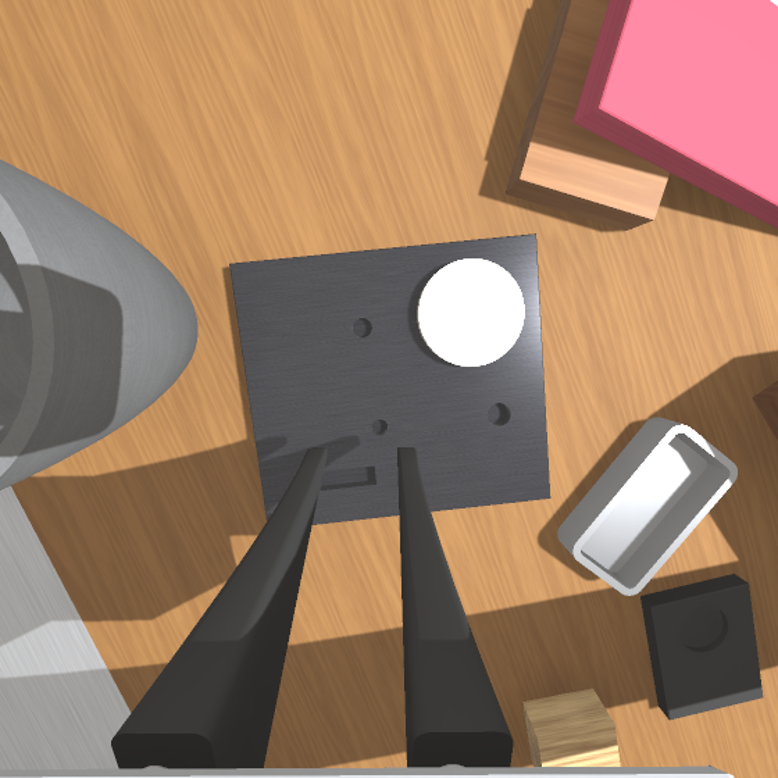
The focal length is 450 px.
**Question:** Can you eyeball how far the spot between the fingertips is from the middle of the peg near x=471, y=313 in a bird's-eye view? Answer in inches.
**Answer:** 2.7 inches.

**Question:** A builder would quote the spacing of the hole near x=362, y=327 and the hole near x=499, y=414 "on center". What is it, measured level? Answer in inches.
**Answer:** 2.8 inches.

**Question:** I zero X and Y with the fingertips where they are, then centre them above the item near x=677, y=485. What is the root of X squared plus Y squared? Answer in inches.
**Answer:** 5.2 inches.

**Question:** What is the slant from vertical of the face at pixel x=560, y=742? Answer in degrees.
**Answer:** 89°.

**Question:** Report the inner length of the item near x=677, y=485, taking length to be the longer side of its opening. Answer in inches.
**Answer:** 2.7 inches.

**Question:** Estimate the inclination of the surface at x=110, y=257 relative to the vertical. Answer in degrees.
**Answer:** 3°.

